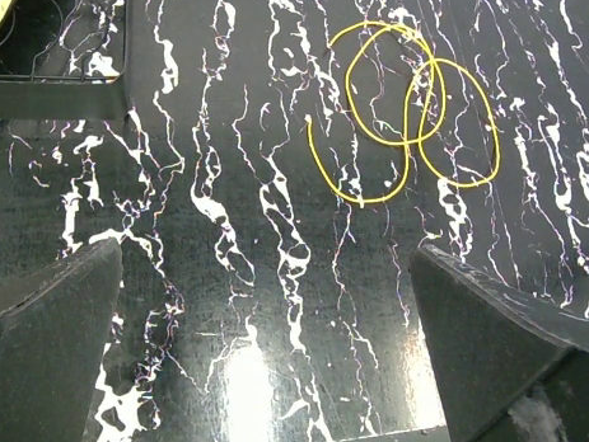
[request] Compare the depth of the spot at pixel column 85, row 408 and the spot at pixel column 587, row 62. Which is farther? Tell me briefly.
[reply] My answer is the spot at pixel column 587, row 62.
[request] Farther one, the spot at pixel column 468, row 107 or the spot at pixel column 108, row 3? Tell me briefly.
[reply] That's the spot at pixel column 468, row 107.
[request] Depth check: which is nearer the camera, the spot at pixel column 468, row 283 or the spot at pixel column 340, row 250? Tell me briefly.
[reply] The spot at pixel column 468, row 283, I think.
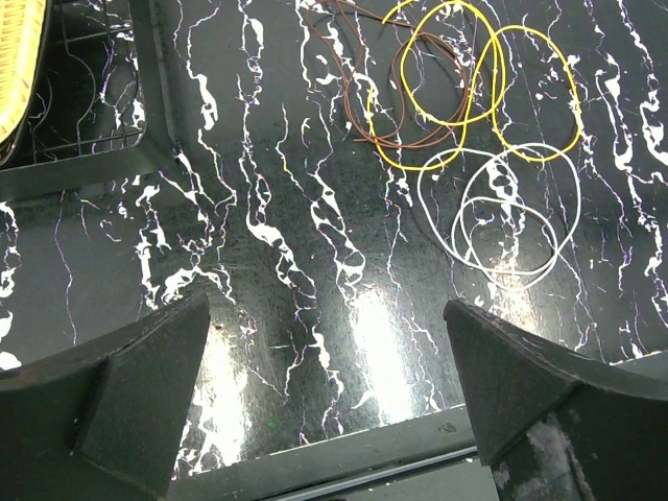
[request] Compare the depth of the spot at pixel column 100, row 483 and the spot at pixel column 501, row 99. Which is farther? Tell me briefly.
[reply] My answer is the spot at pixel column 501, row 99.
[request] Farther one, the spot at pixel column 642, row 336 or the spot at pixel column 648, row 405? Tell me briefly.
[reply] That's the spot at pixel column 642, row 336.
[request] Depth check: which is nearer the camera, the spot at pixel column 95, row 419 or the spot at pixel column 97, row 169? Tell me briefly.
[reply] The spot at pixel column 95, row 419, I think.
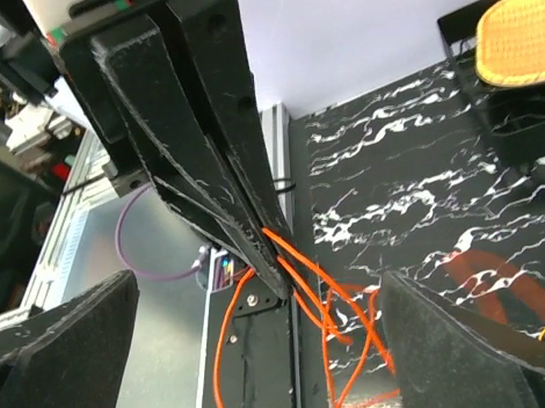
[request] Compare the depth of the spot at pixel column 0, row 352 and the spot at pixel column 108, row 328. Which is farther? Tell me briefly.
[reply] My answer is the spot at pixel column 108, row 328.
[request] Farther one, the spot at pixel column 157, row 328 or the spot at pixel column 537, row 99? Tell me briefly.
[reply] That's the spot at pixel column 157, row 328.
